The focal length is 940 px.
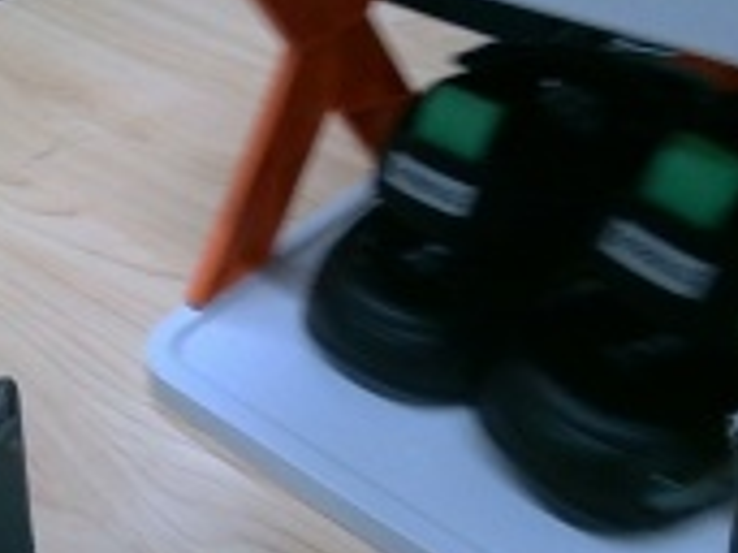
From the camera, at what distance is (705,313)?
0.769 feet

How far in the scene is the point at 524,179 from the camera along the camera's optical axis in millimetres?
279

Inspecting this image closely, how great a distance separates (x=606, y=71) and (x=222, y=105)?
218 mm

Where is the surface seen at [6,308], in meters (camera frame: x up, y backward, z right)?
(-0.012, -0.335, -0.133)

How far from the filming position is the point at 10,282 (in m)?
0.347

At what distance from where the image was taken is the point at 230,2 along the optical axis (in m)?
0.548

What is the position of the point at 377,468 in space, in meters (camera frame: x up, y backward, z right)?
(-0.057, -0.273, 0.002)

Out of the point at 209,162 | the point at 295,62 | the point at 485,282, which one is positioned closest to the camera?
the point at 485,282

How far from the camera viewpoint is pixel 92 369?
313 mm

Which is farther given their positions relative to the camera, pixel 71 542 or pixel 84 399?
pixel 84 399

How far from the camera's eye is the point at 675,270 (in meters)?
0.235

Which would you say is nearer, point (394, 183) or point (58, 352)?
point (394, 183)

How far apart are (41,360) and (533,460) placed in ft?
0.558

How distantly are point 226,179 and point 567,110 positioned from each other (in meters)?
0.171

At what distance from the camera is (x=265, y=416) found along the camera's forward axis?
0.288 metres

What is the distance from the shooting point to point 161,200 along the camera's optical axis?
39.2 centimetres

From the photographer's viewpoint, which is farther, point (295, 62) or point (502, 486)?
point (295, 62)

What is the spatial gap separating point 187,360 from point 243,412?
3.1 cm

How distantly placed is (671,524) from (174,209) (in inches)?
9.05

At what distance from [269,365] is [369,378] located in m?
0.033

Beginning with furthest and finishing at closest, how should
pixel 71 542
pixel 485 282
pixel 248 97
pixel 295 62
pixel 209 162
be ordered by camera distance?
pixel 248 97
pixel 209 162
pixel 295 62
pixel 485 282
pixel 71 542

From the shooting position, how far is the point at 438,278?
0.289 metres

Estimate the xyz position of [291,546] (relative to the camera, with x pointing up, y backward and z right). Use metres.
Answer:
(-0.077, -0.261, -0.022)
